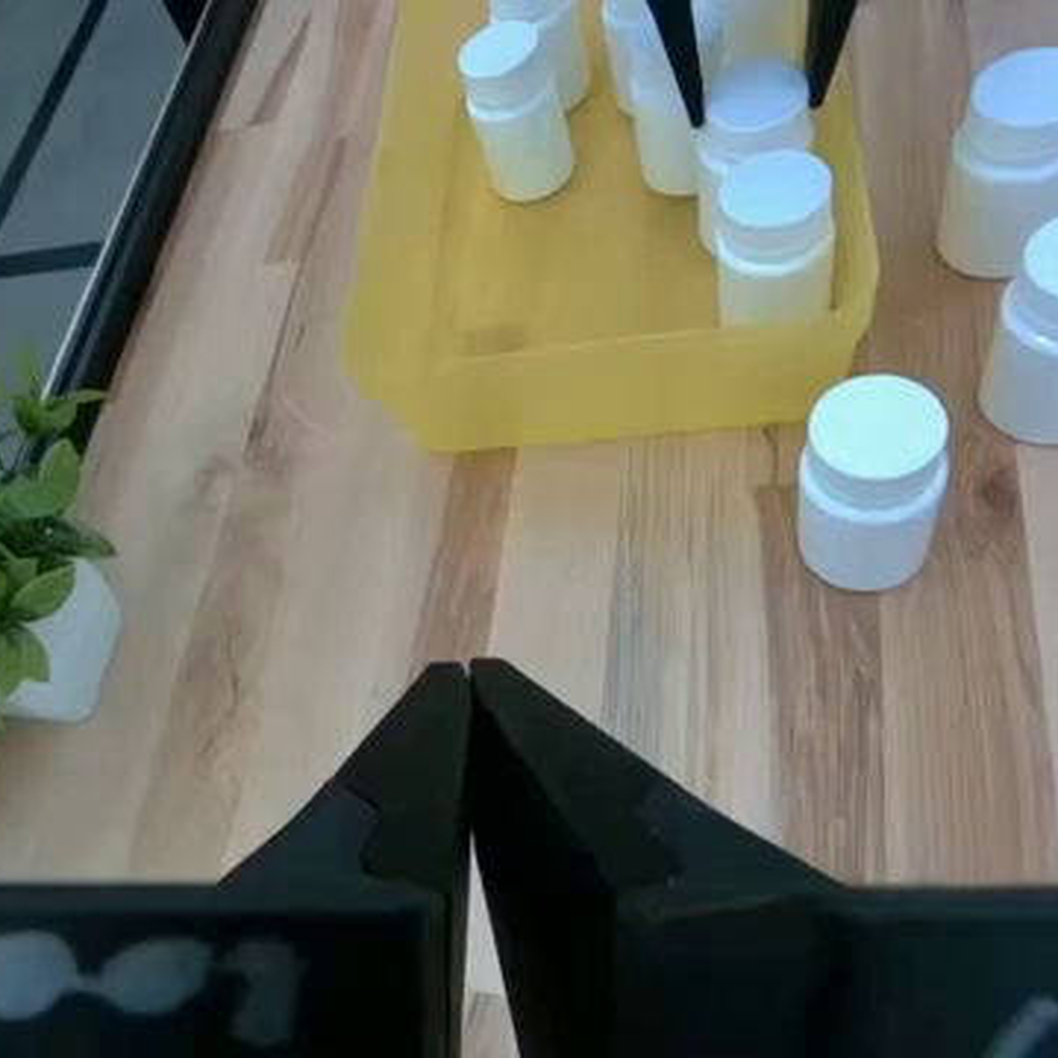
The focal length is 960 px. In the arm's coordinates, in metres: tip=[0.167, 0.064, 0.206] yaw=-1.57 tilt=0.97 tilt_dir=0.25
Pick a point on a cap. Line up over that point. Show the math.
Cap: at (1038, 86)
Going straight down, the gripper lands at: (670, 983)
Offset right in the image ≈ 0.161 m
Offset up in the image ≈ 0.242 m
Image right, in the arm's axes = (cos(yaw), sin(yaw)) = (cos(-1.57), sin(-1.57)) = (0.001, -1.000)
Image up, in the arm's axes = (-sin(yaw), cos(yaw)) = (1.000, 0.001)
Move = offset right × image right + offset up × image up = 0.161 × (0.001, -1.000) + 0.242 × (1.000, 0.001) = (0.242, -0.161) m
Target = tip + move = (0.167, 0.064) + (0.242, -0.161) = (0.409, -0.097) m
Distance to move = √(0.242² + (-0.161)²) = 0.291 m
Lined up to begin with (within 0.02 m)? 0.291 ≥ 0.02, so no
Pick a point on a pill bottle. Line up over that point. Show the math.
Pill bottle: at (874, 456)
Going straight down, the gripper lands at: (670, 983)
Offset right in the image ≈ 0.081 m
Offset up in the image ≈ 0.119 m
Image right, in the arm's axes = (cos(yaw), sin(yaw)) = (cos(-1.57), sin(-1.57)) = (0.001, -1.000)
Image up, in the arm's axes = (-sin(yaw), cos(yaw)) = (1.000, 0.001)
Move = offset right × image right + offset up × image up = 0.081 × (0.001, -1.000) + 0.119 × (1.000, 0.001) = (0.119, -0.081) m
Target = tip + move = (0.167, 0.064) + (0.119, -0.081) = (0.286, -0.017) m
Distance to move = √(0.119² + (-0.081)²) = 0.144 m
Lined up to begin with (within 0.02 m)? 0.144 ≥ 0.02, so no
